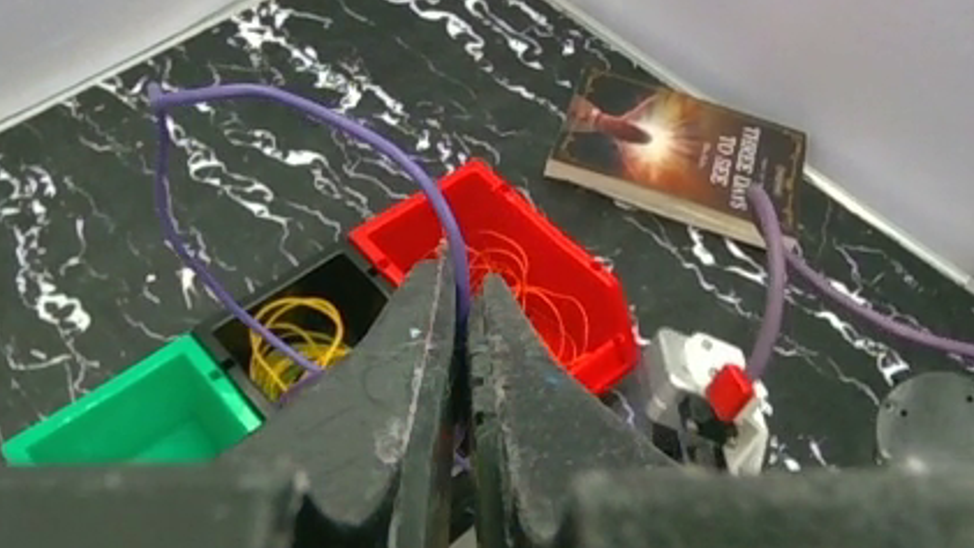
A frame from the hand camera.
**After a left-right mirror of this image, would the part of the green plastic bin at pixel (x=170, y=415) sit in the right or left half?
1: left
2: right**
2

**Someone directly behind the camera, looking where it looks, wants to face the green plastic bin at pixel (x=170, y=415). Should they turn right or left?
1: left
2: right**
1

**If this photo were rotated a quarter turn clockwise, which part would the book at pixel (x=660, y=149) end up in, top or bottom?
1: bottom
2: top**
1

